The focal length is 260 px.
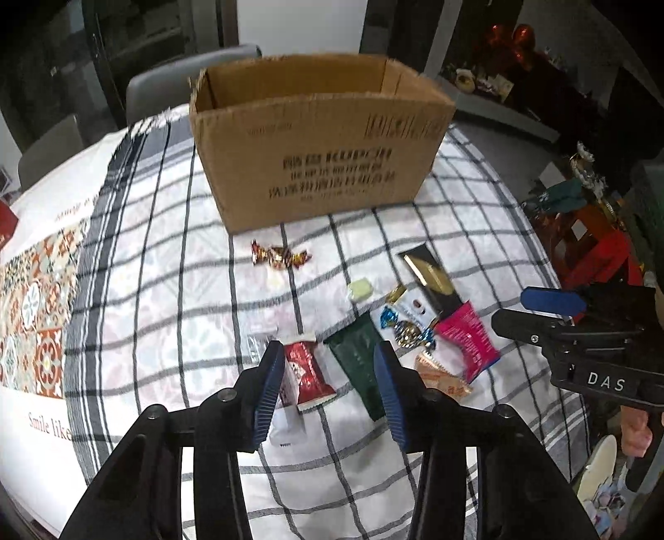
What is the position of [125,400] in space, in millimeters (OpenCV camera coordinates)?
(-205, 118, 175)

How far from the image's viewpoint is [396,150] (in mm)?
208

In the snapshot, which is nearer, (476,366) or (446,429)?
(446,429)

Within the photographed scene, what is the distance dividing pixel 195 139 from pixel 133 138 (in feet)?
1.361

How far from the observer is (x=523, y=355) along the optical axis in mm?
231

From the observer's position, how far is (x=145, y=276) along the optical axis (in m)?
0.234

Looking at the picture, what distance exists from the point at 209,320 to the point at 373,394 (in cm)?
16.4

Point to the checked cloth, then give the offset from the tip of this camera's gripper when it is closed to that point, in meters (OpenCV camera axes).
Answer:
(166,258), offset (-0.183, -0.062, 0.115)

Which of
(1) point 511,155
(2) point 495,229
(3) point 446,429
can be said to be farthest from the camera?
(1) point 511,155

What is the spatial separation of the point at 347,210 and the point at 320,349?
154 mm

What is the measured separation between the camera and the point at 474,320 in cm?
22.3

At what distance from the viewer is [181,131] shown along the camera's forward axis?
351mm

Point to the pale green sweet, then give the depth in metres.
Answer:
(360,290), 0.240 metres

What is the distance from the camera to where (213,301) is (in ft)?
0.758

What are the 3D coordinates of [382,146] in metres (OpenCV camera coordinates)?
(0.047, -0.120, 0.199)

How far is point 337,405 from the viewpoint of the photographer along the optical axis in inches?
7.95

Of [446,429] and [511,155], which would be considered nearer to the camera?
[446,429]

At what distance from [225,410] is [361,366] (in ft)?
0.516

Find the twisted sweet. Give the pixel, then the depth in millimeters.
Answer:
(280,256), 242 millimeters

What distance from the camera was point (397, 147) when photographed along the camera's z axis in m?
0.204
